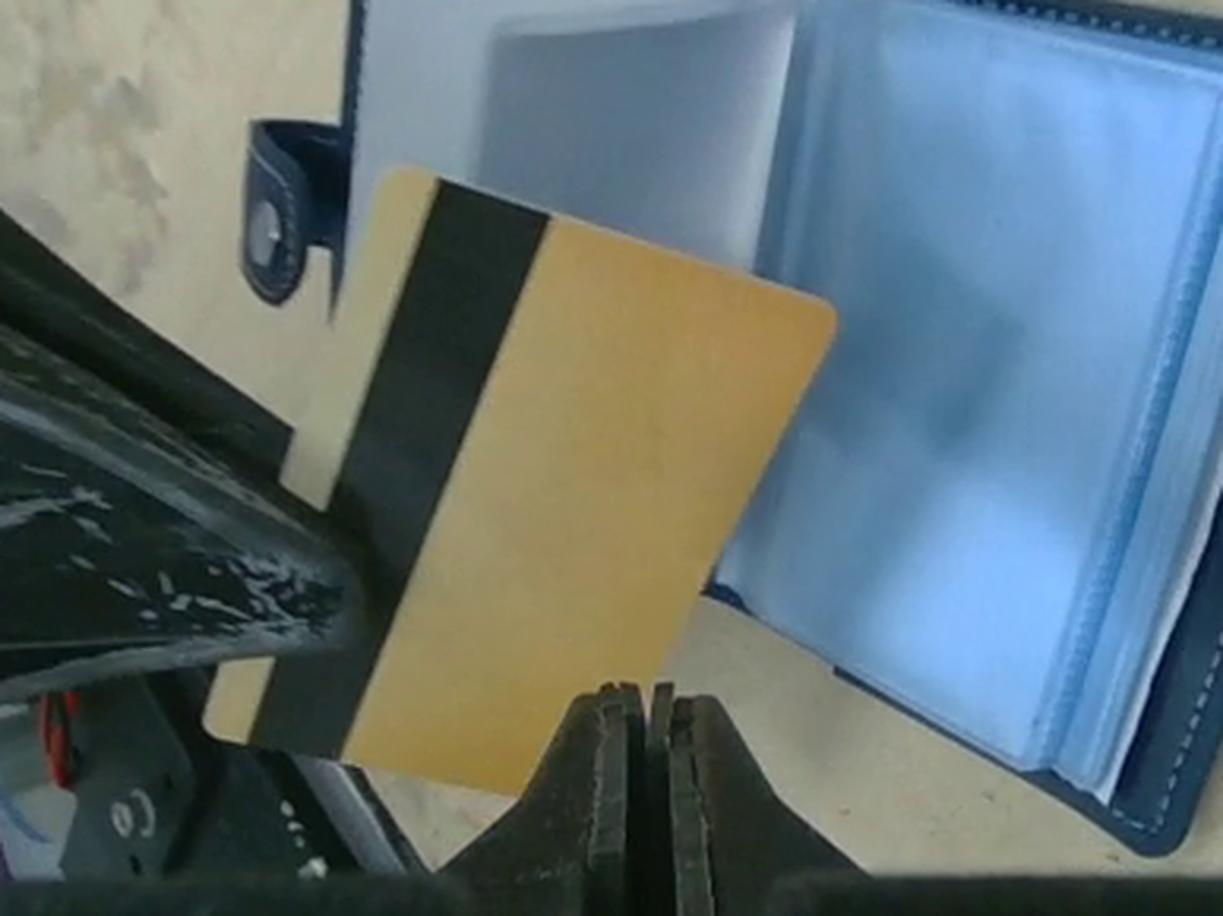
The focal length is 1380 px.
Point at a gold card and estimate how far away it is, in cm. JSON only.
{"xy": [557, 484], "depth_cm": 16.5}
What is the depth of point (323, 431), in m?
0.157
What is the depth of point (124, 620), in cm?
15.8
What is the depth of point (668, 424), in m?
0.163
